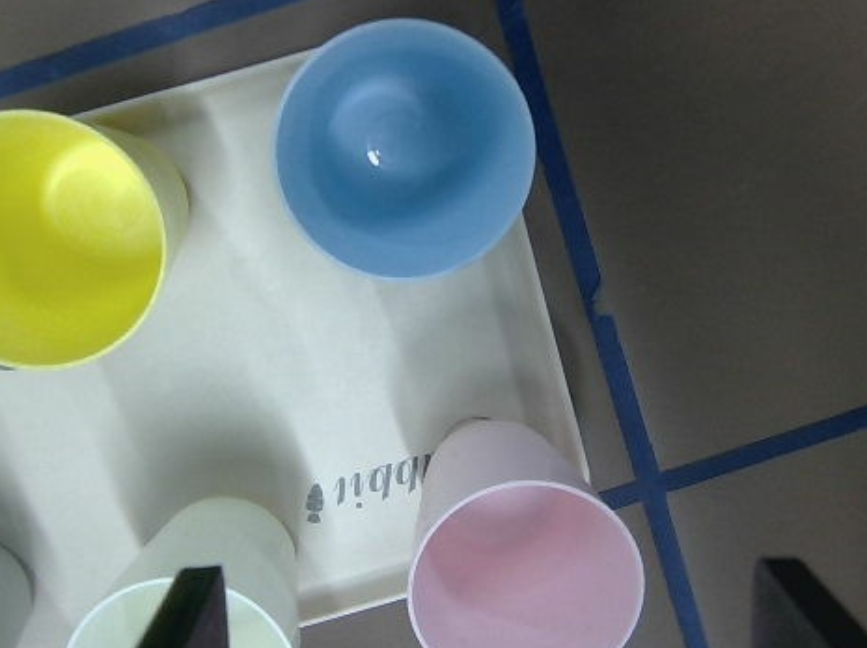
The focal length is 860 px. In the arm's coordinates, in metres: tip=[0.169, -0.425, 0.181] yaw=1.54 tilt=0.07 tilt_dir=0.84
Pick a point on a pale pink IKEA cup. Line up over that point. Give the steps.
Pale pink IKEA cup: at (526, 580)
Where the gripper would land: (426, 340)
Offset right in the image ≈ 0.036 m
Offset up in the image ≈ -0.090 m
Image right, in the arm's axes = (cos(yaw), sin(yaw)) = (cos(1.54), sin(1.54)) = (0.031, 1.000)
Image up, in the arm's axes = (-sin(yaw), cos(yaw)) = (-1.000, 0.031)
Move = offset right * image right + offset up * image up = 0.036 * (0.031, 1.000) + (-0.090) * (-1.000, 0.031) = (0.091, 0.033) m
Target = tip + move = (0.169, -0.425) + (0.091, 0.033) = (0.260, -0.392) m
Length of the move = sqrt(0.091^2 + 0.033^2) = 0.097 m
Already lined up (within 0.02 m)? 0.097 >= 0.02, so no
